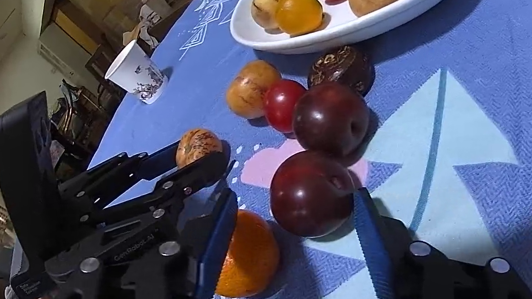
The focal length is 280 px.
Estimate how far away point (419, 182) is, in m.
0.122
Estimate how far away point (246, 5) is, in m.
0.291
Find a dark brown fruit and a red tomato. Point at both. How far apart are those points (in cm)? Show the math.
Dark brown fruit: at (346, 65), depth ≈ 16.0 cm
Red tomato: at (280, 98), depth ≈ 16.9 cm
Difference across the image ≈ 4.3 cm
Depth difference = 16.9 − 16.0 = 0.9 cm
Distance = √(difference across the image² + depth difference²) = √(4.3² + 0.9²) = 4.4 cm
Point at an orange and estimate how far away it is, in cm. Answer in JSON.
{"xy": [252, 258], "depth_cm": 11.7}
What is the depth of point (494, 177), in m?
0.100
